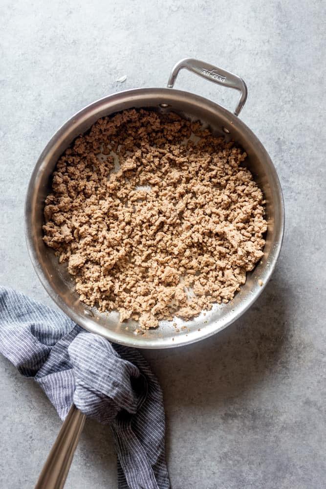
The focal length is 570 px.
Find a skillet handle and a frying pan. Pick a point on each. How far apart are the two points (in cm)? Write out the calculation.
Skillet handle: at (212, 77), depth ≈ 65.8 cm
Frying pan: at (187, 111), depth ≈ 70.5 cm
Offset across the image ≈ 3.9 cm
Depth offset = 70.5 - 65.8 = 4.7 cm
Straight-line distance = √(offset across the image² + depth offset²) = √(3.9² + 4.7²) = 6.1 cm
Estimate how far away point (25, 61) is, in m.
0.743
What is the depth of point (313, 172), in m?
0.743
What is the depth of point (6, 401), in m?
0.732
